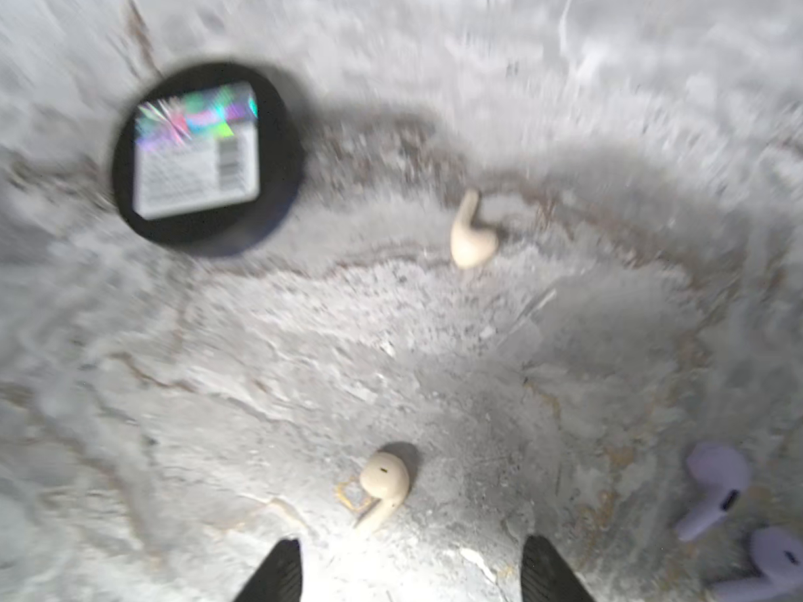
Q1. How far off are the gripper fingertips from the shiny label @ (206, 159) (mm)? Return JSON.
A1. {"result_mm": 168}

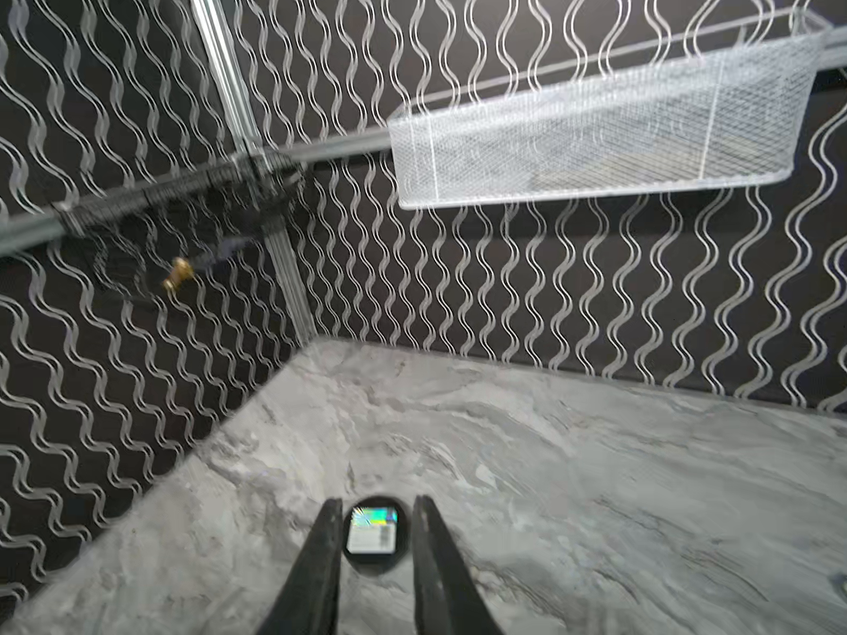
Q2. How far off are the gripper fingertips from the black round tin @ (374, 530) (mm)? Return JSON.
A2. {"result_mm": 379}

